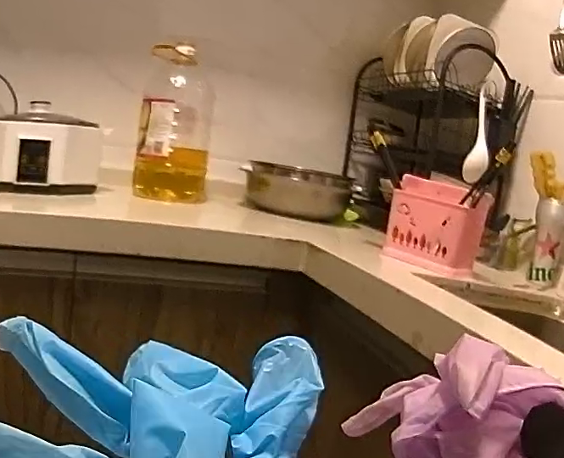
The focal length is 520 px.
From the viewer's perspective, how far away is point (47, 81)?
1118 millimetres

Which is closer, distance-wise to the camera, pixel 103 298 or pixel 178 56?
pixel 103 298

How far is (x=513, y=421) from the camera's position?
0.144m

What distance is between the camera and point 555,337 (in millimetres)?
789

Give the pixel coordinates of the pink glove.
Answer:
(471, 421)

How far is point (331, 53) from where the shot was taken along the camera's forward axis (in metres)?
1.375

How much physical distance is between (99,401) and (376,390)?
531mm

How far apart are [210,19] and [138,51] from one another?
203 mm

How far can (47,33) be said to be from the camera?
1.103 meters

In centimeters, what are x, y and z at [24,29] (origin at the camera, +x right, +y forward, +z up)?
(-58.8, 107.9, 51.3)

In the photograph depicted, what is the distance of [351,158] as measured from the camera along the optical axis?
143.0 centimetres

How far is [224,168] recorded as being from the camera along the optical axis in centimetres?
131.3

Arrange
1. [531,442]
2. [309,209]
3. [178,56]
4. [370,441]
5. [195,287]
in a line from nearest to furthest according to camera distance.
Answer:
[531,442] → [370,441] → [195,287] → [178,56] → [309,209]

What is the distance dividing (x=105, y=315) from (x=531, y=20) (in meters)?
1.163

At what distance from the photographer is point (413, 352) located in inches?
21.21

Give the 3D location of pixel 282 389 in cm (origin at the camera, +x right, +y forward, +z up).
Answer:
(0.1, 13.1, -4.1)

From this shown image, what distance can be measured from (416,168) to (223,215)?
0.562 meters

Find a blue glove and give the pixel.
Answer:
(184, 412)

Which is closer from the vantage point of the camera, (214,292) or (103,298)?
(103,298)
